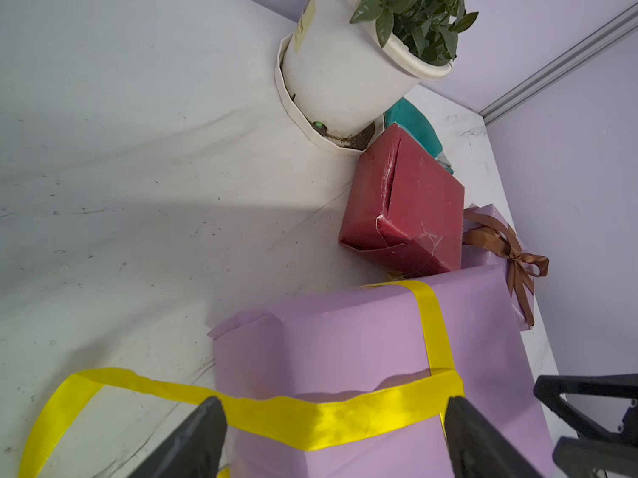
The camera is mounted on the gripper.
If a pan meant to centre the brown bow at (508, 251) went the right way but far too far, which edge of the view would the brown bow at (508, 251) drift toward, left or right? left
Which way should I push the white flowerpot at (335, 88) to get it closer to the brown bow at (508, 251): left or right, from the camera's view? right
